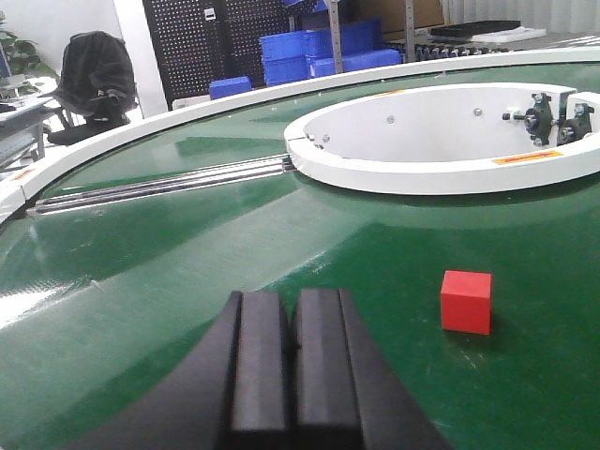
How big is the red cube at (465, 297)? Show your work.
True size ≈ 4.7 cm
Edge pixels: (465, 331), (466, 272)
Apparent size = √((466 − 465)² + (331 − 272)²) = 59 px
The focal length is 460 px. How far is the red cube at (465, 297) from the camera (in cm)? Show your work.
Distance = focal length × true size ÷ apparent size = 460 × 4.7 ÷ 59 = 36.6 cm
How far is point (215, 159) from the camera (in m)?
0.98
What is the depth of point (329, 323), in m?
0.10
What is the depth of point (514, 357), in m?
0.33
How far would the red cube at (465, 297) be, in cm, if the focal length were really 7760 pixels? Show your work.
Distance = focal length × true size ÷ apparent size = 7760 × 4.7 ÷ 59 = 618.2 cm
